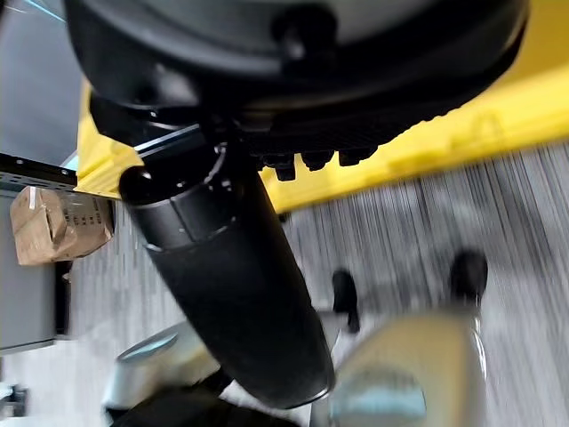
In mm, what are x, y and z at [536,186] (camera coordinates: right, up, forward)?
(498, 69, 532)

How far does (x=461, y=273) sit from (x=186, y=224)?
2.162 feet

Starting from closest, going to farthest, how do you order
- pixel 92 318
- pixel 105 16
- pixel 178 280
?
1. pixel 105 16
2. pixel 178 280
3. pixel 92 318

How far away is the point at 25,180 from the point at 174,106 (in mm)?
562

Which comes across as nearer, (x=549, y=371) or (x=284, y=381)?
(x=284, y=381)

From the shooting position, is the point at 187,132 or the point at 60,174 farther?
the point at 60,174

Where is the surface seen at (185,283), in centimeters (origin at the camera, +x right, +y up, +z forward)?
(-2.6, -1.6, 7.0)

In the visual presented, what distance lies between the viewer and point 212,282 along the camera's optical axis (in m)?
0.071

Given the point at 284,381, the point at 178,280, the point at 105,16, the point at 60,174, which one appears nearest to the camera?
the point at 105,16

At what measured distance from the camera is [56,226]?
4.238 feet

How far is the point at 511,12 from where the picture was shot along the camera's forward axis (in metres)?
0.044

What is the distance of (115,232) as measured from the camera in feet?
4.852

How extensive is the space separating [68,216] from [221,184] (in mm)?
1633

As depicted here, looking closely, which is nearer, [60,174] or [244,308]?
[244,308]

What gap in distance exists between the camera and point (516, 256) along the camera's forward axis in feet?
1.766

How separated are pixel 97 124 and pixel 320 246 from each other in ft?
2.381

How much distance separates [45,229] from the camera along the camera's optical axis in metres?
1.290

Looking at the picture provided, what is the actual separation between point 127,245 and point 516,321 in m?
1.536

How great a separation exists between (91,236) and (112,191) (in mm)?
1101

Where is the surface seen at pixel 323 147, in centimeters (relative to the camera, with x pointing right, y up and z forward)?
(1.1, 2.2, 8.0)

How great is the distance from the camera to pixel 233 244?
67 mm

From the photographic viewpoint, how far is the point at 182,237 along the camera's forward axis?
0.063m

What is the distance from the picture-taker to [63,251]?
4.413ft
